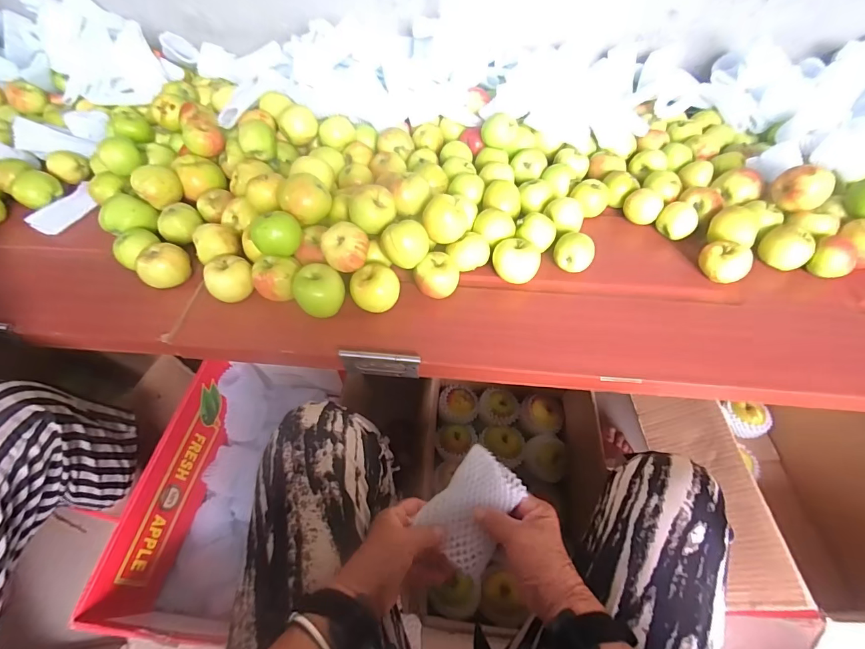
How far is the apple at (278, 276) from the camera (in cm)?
55.6
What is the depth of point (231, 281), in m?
0.54
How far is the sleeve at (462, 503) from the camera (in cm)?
41.1
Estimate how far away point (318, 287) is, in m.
0.51
